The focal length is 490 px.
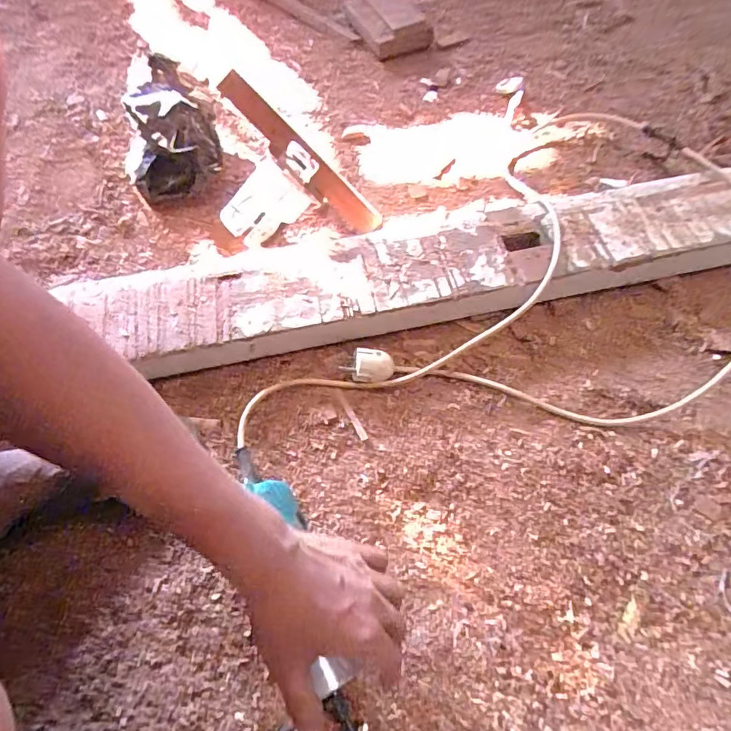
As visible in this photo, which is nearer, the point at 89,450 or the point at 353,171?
the point at 89,450

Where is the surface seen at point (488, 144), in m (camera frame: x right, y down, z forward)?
(0.196, -0.351, 0.786)

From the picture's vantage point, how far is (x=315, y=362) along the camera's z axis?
57.2cm

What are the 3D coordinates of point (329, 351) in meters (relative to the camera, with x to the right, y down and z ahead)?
(-0.042, -0.017, 0.582)

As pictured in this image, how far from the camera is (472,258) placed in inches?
23.08

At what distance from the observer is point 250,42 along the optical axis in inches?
38.37

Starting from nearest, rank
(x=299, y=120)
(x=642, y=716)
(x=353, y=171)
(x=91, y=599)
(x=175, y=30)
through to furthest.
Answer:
(x=642, y=716) < (x=91, y=599) < (x=353, y=171) < (x=299, y=120) < (x=175, y=30)

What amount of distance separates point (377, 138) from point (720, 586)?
745 millimetres

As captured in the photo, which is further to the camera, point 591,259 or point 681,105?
point 681,105

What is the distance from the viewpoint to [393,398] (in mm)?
554

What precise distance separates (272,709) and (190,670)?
0.078m

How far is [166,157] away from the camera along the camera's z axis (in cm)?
70.6

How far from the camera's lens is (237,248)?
0.667 meters

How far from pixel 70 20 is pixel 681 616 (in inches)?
60.45

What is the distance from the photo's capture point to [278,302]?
1.830 ft

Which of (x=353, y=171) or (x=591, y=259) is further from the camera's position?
(x=353, y=171)

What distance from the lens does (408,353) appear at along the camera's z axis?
22.91 inches

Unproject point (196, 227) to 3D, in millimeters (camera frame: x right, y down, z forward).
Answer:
(-245, -200, 716)

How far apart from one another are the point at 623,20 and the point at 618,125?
0.347 metres

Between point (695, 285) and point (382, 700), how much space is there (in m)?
0.595

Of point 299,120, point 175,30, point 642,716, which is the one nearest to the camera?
point 642,716

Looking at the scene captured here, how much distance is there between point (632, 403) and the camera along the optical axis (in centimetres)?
54.4

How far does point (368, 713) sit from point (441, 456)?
0.766 feet
